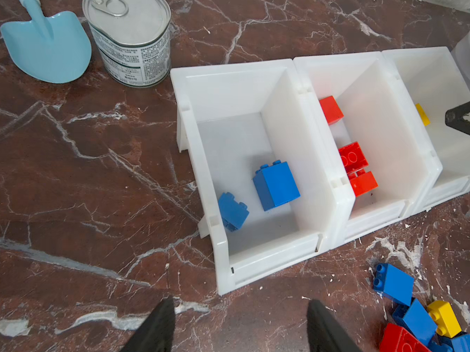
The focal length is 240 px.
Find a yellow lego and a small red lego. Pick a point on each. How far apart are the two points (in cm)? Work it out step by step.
Yellow lego: at (441, 312), depth ≈ 27.9 cm
Small red lego: at (354, 161), depth ≈ 29.0 cm
Offset across the image ≈ 19.4 cm
Depth offset = 29.0 - 27.9 = 1.1 cm
Straight-line distance = √(offset across the image² + depth offset²) = √(19.4² + 1.1²) = 19.4 cm
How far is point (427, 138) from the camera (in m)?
0.256
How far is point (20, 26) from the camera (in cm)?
24.3
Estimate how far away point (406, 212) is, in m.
0.274
